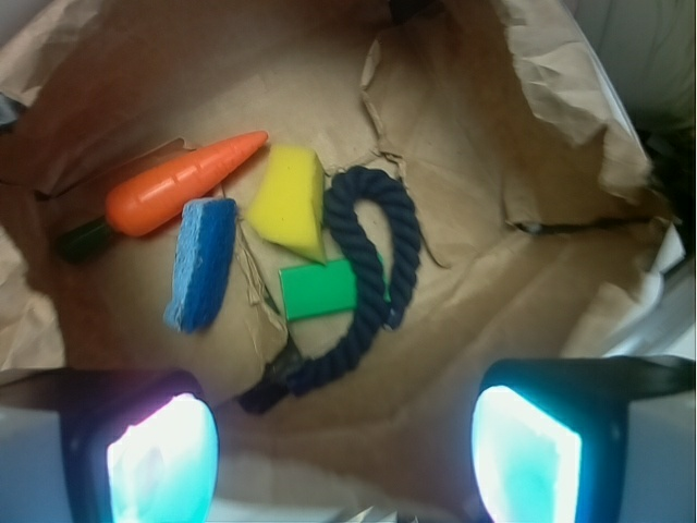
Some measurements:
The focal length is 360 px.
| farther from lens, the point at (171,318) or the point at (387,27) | point at (387,27) |
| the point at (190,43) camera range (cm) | 18 |
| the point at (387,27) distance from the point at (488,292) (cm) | 17 |
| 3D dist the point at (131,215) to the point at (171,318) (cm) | 6 |
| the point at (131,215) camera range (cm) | 18 |
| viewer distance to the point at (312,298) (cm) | 20 |
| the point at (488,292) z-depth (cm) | 20 |
